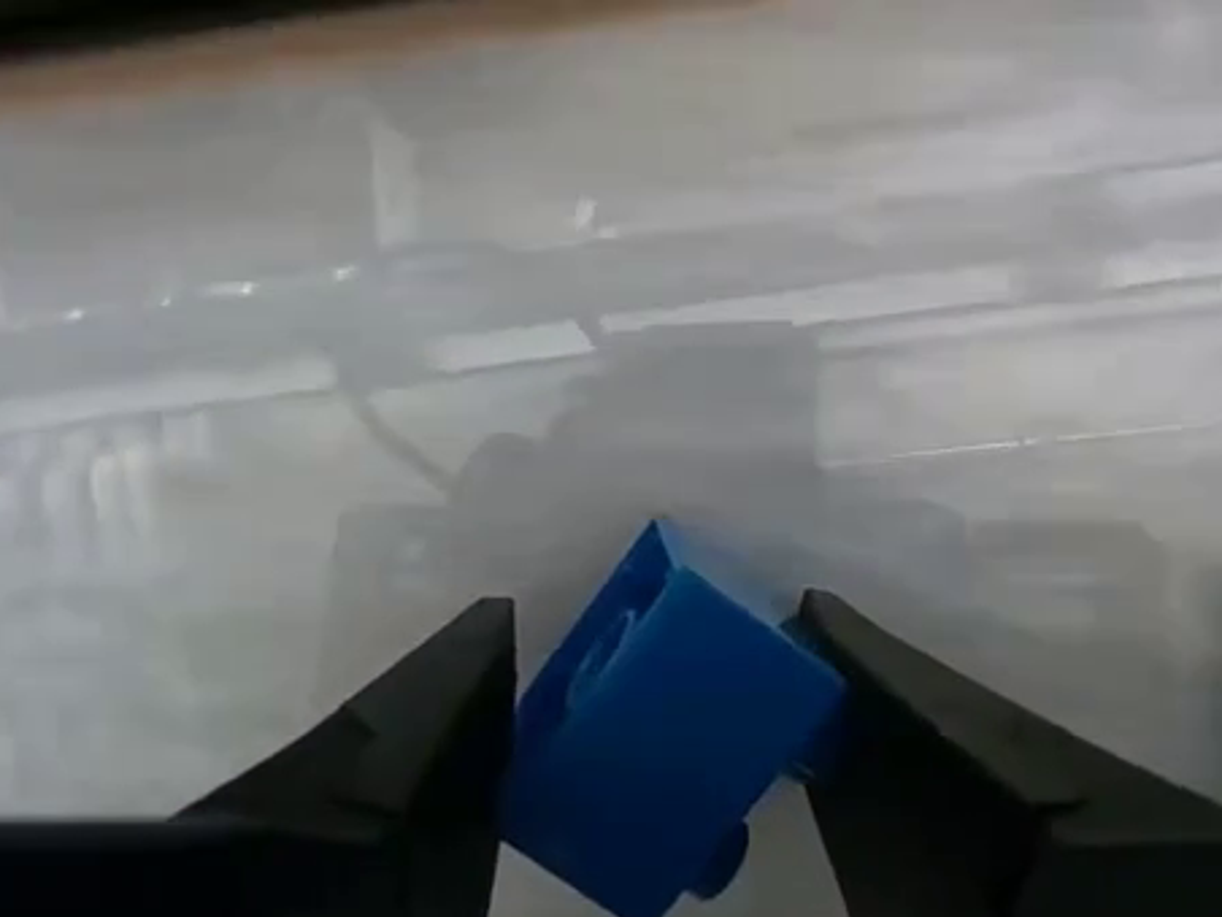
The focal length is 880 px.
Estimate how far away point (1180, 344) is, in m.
0.107
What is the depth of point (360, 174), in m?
0.120
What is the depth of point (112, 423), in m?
0.129
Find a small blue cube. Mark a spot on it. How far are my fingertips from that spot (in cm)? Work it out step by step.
Where the fingertips would meet: pixel (660, 634), depth ≈ 10.9 cm
Small blue cube: pixel (674, 718), depth ≈ 8.2 cm
Forward = object depth − fingertip depth = 8.2 − 10.9 = -2.7 cm
Right of the fingertips ≈ -0.1 cm
Down from the fingertips ≈ 0.3 cm
Distance = √(forward² + right² + down²) = √((-2.7)² + (-0.1)² + 0.3²) = 2.7 cm
